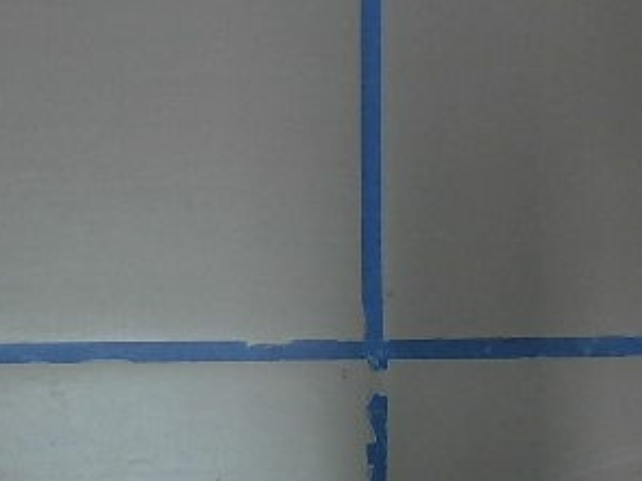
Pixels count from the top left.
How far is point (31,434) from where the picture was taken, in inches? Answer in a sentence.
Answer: From the viewpoint of this photo, point (31,434) is 19.3 inches away.
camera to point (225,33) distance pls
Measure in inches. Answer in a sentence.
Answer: The camera is separated from point (225,33) by 19.5 inches.
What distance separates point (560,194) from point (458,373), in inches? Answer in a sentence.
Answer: The direct distance between point (560,194) and point (458,373) works out to 3.9 inches.
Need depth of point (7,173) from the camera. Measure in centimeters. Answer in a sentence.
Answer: Relative to the camera, point (7,173) sits at a depth of 49.2 centimeters.
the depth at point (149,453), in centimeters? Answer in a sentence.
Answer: Measured from the camera, point (149,453) is 49.1 centimeters away.
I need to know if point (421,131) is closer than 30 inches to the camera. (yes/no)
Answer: yes
